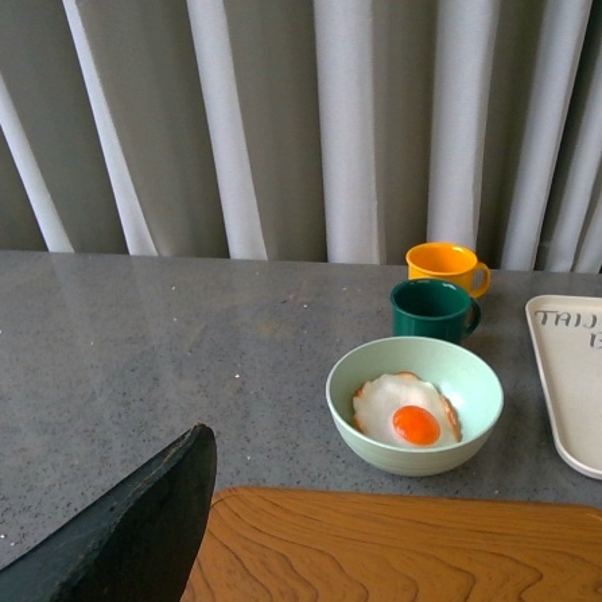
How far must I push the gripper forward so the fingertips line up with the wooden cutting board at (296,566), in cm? 12.6
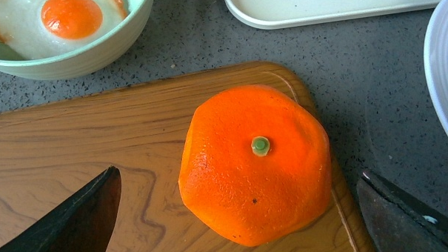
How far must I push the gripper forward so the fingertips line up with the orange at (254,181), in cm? 0.8
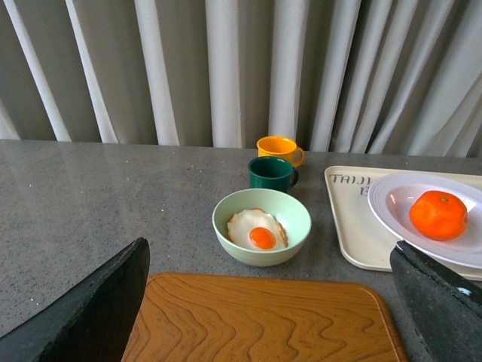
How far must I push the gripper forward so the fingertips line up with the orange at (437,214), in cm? 25.9
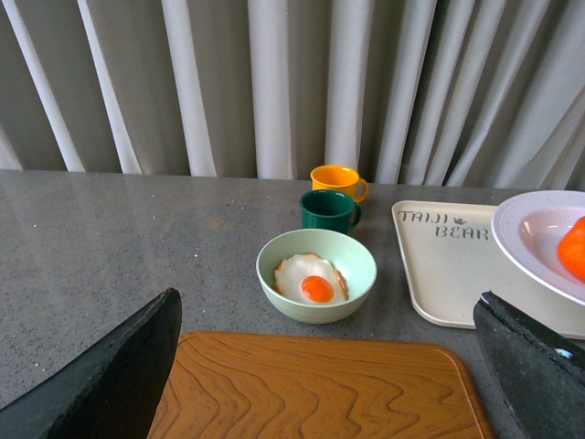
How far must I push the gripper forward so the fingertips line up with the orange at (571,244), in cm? 26.4
